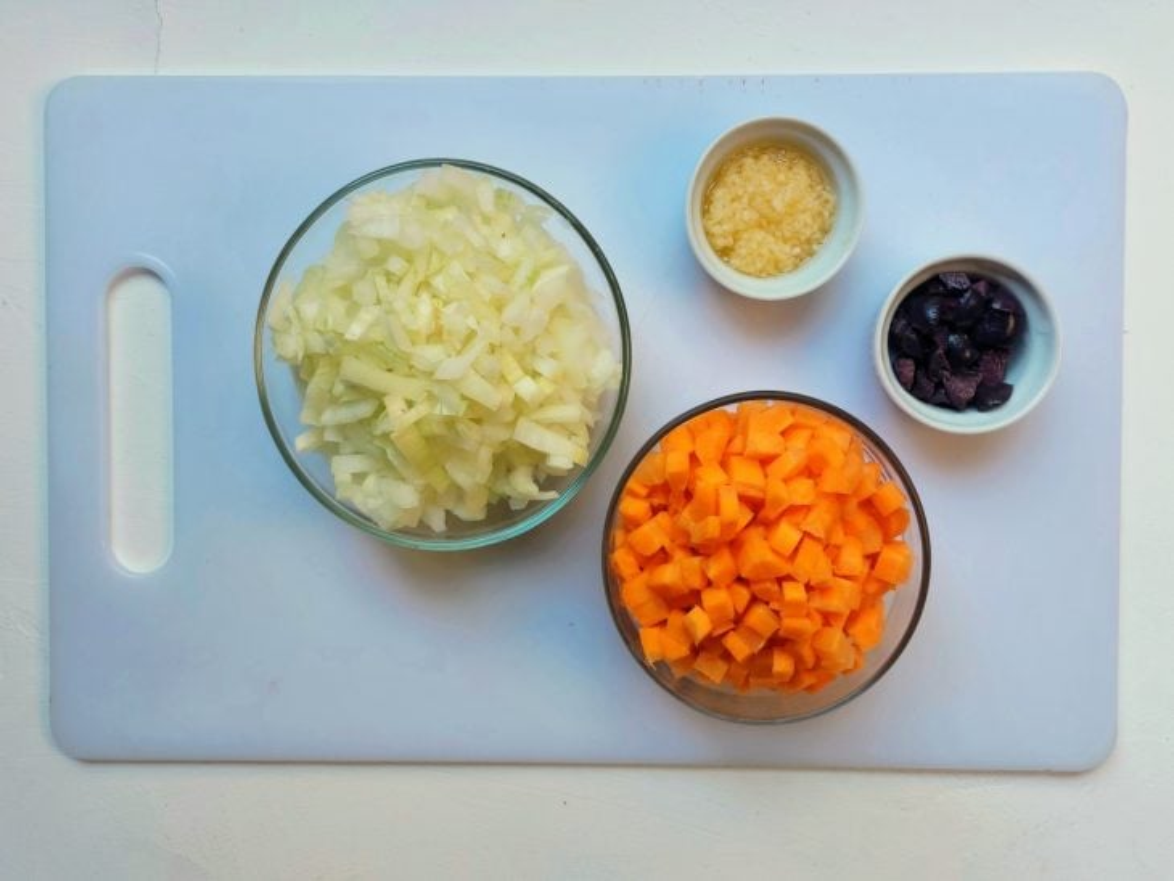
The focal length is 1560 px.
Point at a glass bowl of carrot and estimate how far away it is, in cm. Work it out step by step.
Location: (764, 558)
Edges: (751, 394), (780, 719)
Span in pixels = √((780 - 751)² + (719 - 394)²) = 326 px
Actual span ≈ 11.8 cm
Distance from the camera = focal length · actual span / span in pixels = 1560 · 11.8 / 326 = 56.5 cm
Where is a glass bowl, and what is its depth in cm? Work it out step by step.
Location: (291, 388)
Edges: (253, 349), (629, 368)
Span in pixels = √((629 - 253)² + (368 - 349)²) = 376 px
Actual span ≈ 14.4 cm
Distance from the camera = focal length · actual span / span in pixels = 1560 · 14.4 / 376 = 59.7 cm
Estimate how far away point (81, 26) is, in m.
0.638
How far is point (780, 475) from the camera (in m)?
0.557
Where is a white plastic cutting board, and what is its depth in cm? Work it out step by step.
Location: (536, 598)
Edges: (53, 446), (1115, 405)
Span in pixels = √((1115 - 53)² + (446 - 405)²) = 1063 px
Actual span ≈ 43.0 cm
Distance from the camera = focal length · actual span / span in pixels = 1560 · 43.0 / 1063 = 63.1 cm
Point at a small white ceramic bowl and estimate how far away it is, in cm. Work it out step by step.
Location: (1020, 365)
Edges: (877, 370), (1059, 331)
Span in pixels = √((1059 - 877)² + (370 - 331)²) = 186 px
Actual span ≈ 7.2 cm
Distance from the camera = focal length · actual span / span in pixels = 1560 · 7.2 / 186 = 60.4 cm
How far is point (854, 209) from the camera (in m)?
0.604
